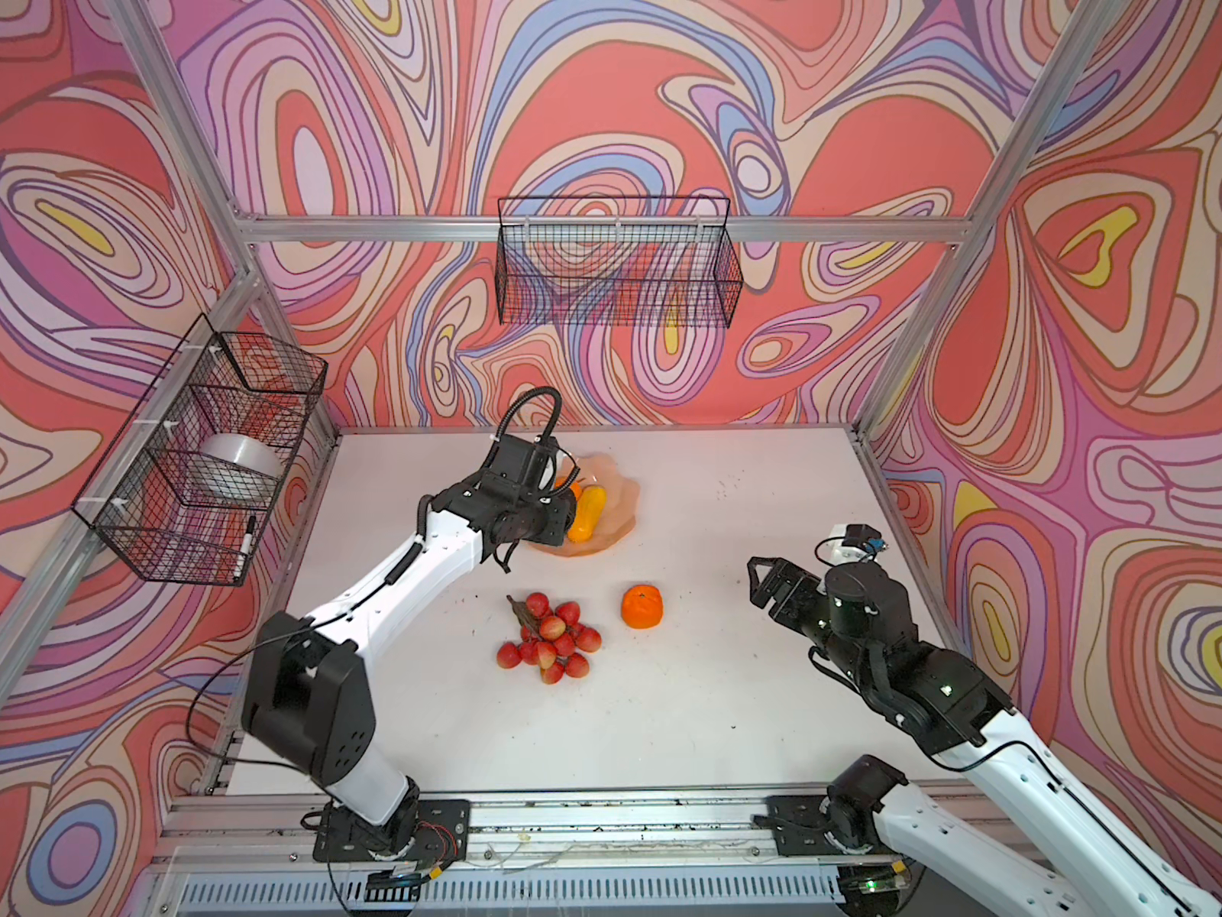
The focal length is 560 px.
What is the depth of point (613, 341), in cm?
112.7
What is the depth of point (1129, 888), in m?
0.41
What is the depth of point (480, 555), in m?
0.60
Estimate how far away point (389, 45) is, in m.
0.76
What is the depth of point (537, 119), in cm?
83.3
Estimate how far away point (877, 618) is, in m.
0.52
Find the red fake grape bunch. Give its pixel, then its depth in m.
(553, 639), 0.864 m
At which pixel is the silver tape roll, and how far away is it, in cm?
(233, 458), 75.4 cm
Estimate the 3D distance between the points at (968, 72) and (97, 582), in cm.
132.0
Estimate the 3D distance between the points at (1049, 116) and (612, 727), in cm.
107.8
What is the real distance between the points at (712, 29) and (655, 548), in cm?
79.2
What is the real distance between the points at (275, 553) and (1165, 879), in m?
1.20
